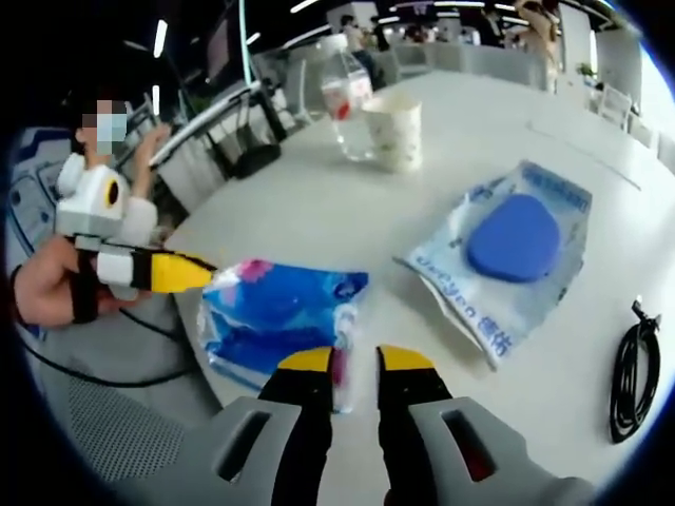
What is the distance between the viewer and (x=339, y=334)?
140 millimetres

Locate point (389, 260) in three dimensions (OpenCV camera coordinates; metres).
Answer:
(0.034, 0.010, 0.176)

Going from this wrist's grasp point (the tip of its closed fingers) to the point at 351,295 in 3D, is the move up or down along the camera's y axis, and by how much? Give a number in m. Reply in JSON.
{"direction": "up", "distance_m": 0.021}

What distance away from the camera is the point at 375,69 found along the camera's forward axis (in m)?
2.479

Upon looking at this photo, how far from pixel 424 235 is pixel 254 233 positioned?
0.608 feet

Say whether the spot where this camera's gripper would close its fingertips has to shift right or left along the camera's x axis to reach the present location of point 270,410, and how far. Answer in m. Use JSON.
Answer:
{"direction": "left", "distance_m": 0.034}

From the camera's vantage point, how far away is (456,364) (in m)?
0.114

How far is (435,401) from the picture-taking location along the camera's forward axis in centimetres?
5.5

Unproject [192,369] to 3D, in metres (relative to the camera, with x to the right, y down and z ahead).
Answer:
(-0.155, 0.123, 0.160)

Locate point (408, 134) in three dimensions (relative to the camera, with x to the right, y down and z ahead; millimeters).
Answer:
(64, -118, 206)

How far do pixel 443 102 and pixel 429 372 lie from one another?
1.737ft

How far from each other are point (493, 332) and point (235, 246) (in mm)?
264

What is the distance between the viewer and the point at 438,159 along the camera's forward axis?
24.9 centimetres

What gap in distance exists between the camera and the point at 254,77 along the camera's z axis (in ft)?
1.065

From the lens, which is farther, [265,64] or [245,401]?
[265,64]

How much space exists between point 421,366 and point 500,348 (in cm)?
6.5

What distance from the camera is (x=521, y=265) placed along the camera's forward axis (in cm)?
12.9

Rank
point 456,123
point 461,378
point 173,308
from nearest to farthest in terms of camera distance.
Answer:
point 461,378 → point 173,308 → point 456,123

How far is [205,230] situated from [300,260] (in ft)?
0.659

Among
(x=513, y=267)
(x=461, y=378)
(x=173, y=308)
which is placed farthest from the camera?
(x=173, y=308)

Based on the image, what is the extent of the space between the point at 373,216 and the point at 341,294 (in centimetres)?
8.7

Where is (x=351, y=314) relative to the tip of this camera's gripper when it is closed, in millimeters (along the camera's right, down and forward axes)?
(-8, -9, 23)

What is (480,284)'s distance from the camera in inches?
5.54

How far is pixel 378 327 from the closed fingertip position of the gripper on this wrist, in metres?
0.020

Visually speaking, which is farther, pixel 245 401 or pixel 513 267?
pixel 513 267

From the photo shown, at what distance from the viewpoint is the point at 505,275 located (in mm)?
130

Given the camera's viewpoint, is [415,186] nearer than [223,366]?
No
